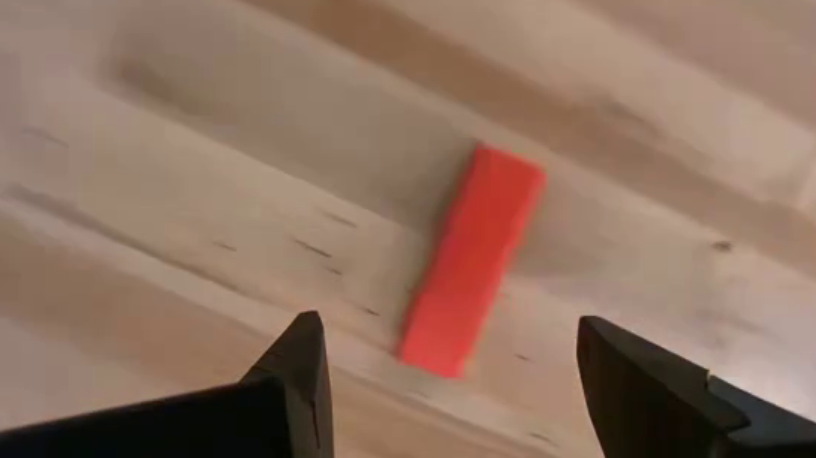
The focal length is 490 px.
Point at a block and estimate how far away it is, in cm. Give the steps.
Position in the image: (470, 259)
Edges: (421, 368), (513, 155)
Apparent size = sqrt((513 - 421)^2 + (368 - 155)^2) = 232 px
True size: about 8.6 cm
Depth = focal length * true size / apparent size = 490 * 8.6 / 232 = 18.2 cm
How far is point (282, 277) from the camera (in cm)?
17.8
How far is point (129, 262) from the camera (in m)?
0.175
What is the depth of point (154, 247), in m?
0.174
